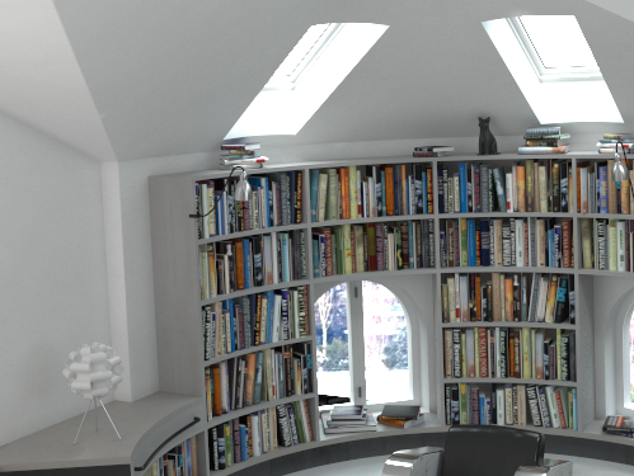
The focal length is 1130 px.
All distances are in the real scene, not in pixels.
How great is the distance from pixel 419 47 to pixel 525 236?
1613mm

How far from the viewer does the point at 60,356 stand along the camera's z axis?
6573 millimetres

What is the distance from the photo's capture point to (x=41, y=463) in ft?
19.4

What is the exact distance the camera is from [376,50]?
690cm

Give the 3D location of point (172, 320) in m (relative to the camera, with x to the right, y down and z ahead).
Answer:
(-0.90, 0.51, 7.05)

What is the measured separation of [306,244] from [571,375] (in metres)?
2.00

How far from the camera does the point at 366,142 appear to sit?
795 centimetres

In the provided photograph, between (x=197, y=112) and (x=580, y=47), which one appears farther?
(x=580, y=47)

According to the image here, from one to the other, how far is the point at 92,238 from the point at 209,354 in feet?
3.40

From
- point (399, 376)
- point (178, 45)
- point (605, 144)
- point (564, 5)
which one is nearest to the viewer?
point (178, 45)

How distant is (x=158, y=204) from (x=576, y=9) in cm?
277

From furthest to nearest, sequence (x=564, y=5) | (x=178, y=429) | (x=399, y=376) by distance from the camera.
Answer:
(x=399, y=376) → (x=178, y=429) → (x=564, y=5)

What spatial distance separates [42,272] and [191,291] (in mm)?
954

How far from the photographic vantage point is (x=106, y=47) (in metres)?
5.15

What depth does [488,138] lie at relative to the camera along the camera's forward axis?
7655mm

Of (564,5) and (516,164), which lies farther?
(516,164)

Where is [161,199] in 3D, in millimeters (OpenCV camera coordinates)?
(-959, -237, 6965)

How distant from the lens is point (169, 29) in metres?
5.35

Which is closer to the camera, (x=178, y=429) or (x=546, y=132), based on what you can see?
(x=178, y=429)

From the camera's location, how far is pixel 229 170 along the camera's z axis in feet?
23.7

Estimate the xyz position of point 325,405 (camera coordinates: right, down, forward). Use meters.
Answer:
(0.12, 2.30, 15.64)

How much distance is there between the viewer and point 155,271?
23.2ft

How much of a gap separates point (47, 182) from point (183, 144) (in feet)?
3.28
